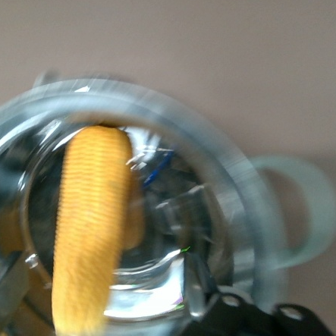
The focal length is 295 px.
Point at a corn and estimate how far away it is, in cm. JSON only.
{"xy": [92, 222], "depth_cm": 20.1}
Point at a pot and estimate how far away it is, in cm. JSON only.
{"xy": [239, 192], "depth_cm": 21.1}
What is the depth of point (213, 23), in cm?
27.8
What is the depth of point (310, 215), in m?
0.275
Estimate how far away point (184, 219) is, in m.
0.237
